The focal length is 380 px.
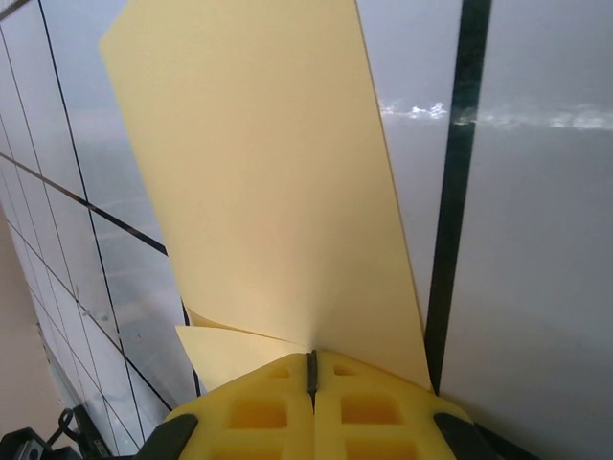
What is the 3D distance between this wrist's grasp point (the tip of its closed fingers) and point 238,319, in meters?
0.04

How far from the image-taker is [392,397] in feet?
0.23

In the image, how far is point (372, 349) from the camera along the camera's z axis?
0.263 feet

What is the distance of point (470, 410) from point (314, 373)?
1.17 inches

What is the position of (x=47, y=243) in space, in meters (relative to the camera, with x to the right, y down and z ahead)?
(-0.230, 0.009, 0.333)

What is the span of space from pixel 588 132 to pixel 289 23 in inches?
2.10

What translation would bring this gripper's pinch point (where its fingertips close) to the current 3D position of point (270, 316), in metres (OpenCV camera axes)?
(-0.012, -0.011, 0.012)

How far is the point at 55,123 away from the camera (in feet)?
0.68

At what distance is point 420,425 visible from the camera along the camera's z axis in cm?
5.9

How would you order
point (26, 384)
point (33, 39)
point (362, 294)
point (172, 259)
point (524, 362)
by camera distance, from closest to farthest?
point (524, 362), point (362, 294), point (172, 259), point (33, 39), point (26, 384)

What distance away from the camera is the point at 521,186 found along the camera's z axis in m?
0.05

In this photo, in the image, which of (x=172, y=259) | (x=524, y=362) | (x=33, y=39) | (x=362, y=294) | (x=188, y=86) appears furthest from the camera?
(x=33, y=39)

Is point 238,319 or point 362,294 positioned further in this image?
point 238,319

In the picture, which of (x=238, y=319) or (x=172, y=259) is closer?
(x=238, y=319)

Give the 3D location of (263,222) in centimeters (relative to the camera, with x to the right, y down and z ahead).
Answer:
(-1.1, -0.3, 9.5)

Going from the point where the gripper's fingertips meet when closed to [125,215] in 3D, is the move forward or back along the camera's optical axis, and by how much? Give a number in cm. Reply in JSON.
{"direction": "forward", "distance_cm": 7.3}

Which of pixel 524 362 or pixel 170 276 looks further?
pixel 170 276

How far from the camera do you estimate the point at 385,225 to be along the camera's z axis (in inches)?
2.71

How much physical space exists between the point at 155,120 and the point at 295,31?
68mm

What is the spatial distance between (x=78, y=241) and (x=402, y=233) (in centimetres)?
24.4

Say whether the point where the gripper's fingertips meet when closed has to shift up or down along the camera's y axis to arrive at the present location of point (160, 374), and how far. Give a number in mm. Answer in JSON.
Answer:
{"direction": "down", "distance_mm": 39}

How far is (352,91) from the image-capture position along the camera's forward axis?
66 mm

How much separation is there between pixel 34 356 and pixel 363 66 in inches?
29.96

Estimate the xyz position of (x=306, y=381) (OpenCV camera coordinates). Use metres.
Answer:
(0.000, 0.029, 0.074)

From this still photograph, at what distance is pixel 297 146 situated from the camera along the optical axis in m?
0.08

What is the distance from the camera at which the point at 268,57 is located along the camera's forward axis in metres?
0.08

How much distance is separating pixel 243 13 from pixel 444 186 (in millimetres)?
56
